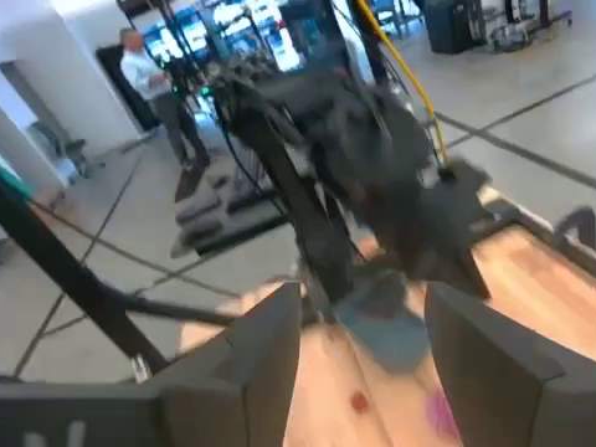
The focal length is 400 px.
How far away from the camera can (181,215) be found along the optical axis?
129.7cm

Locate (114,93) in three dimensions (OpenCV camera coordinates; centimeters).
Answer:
(-243.0, -173.5, 555.6)

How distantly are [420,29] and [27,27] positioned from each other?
501.4 centimetres

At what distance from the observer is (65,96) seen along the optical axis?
556.6 centimetres

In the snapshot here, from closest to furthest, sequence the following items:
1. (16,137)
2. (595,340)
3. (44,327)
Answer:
(595,340), (44,327), (16,137)

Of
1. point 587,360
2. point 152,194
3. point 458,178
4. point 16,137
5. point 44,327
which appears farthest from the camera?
point 16,137

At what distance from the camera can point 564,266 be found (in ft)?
2.038

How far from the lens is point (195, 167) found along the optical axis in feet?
16.110

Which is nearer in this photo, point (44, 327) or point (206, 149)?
point (44, 327)

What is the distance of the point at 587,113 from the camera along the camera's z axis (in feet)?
8.573

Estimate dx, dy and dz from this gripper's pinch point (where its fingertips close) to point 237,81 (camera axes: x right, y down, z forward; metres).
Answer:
(-0.090, -0.189, 0.379)

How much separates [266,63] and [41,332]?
11.055 feet

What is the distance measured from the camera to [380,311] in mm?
687

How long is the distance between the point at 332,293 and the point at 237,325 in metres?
0.660

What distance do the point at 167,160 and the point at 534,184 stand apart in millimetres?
4543

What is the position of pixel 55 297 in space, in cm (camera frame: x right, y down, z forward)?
(-203.5, 62.4, 352.7)

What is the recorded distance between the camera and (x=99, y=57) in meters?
5.320

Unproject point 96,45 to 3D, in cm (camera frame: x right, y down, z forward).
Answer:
(-247.6, -220.2, 514.9)

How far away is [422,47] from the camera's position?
5.427 meters

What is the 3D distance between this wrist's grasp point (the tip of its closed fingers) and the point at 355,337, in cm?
59.5

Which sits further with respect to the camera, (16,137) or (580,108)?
(16,137)

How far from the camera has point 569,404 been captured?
0.163 ft

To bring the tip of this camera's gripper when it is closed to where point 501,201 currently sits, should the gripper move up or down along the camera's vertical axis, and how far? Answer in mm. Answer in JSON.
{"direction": "up", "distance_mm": 64}

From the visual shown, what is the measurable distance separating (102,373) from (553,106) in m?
3.570

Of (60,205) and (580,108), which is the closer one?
(580,108)

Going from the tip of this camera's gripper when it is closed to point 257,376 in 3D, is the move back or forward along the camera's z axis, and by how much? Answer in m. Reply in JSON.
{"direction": "back", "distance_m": 0.044}

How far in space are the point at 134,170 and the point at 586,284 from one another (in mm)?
5721
